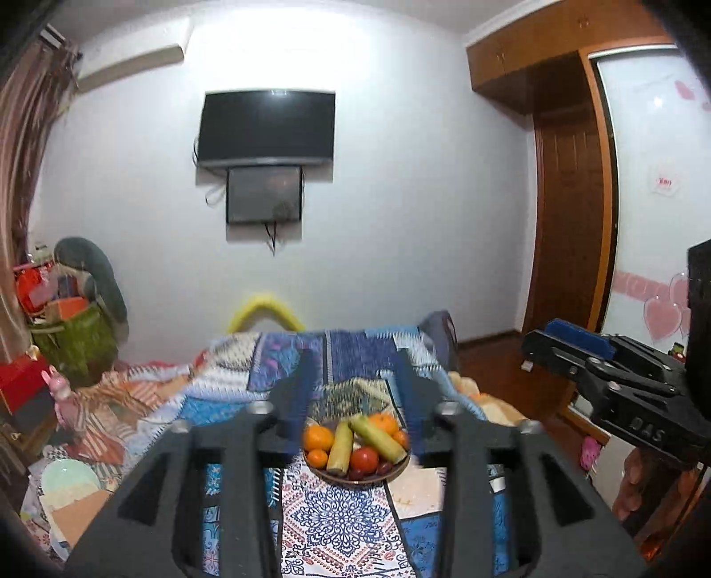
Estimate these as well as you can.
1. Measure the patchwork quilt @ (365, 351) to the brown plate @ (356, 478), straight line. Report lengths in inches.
Around 17.2 in
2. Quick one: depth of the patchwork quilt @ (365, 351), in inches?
Around 30.4 in
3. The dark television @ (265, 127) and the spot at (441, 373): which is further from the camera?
The dark television @ (265, 127)
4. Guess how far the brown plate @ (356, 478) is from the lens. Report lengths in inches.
Around 13.8 in
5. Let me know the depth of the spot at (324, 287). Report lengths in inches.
Around 61.1 in
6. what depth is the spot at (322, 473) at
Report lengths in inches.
Around 14.2 in
